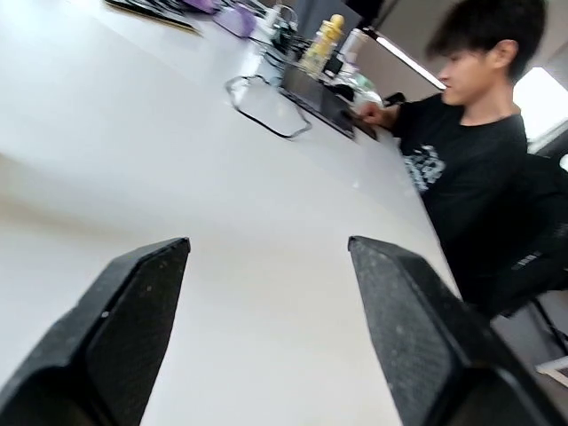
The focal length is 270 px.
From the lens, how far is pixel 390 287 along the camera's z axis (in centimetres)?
7.1

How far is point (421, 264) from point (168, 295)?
0.240ft

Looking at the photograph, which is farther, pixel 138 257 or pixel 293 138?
pixel 293 138

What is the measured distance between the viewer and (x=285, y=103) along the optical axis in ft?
1.89

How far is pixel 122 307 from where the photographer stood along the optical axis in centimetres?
6.1

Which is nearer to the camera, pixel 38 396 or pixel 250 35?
pixel 38 396

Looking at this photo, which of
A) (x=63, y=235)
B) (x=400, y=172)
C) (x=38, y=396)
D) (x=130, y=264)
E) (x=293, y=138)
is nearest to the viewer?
(x=38, y=396)

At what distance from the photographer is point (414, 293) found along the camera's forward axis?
0.06m

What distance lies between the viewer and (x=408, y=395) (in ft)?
0.21

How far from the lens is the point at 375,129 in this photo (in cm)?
86.7

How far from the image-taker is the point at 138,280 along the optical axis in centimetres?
6.7

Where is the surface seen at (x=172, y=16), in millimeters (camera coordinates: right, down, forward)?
(-226, -452, 573)

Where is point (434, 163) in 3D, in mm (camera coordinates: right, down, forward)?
(402, -167, 696)

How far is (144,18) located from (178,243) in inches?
23.63

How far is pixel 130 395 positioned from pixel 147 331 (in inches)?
0.56

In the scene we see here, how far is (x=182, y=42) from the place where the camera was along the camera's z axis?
1.671ft

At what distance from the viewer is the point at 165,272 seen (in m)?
0.08

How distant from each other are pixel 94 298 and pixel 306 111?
0.64 meters

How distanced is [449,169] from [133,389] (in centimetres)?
76.3

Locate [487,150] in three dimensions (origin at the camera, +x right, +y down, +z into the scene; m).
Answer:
(0.473, -0.176, 0.609)

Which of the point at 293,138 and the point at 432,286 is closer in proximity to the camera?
the point at 432,286

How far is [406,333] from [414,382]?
1.1cm

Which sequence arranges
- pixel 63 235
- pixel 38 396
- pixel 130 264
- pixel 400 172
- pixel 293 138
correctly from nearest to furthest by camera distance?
1. pixel 38 396
2. pixel 130 264
3. pixel 63 235
4. pixel 293 138
5. pixel 400 172
